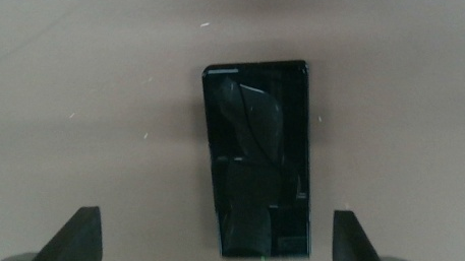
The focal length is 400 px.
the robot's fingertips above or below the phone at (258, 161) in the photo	below
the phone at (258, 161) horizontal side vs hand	right
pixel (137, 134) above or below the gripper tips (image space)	above
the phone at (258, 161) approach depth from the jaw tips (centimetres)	11.7
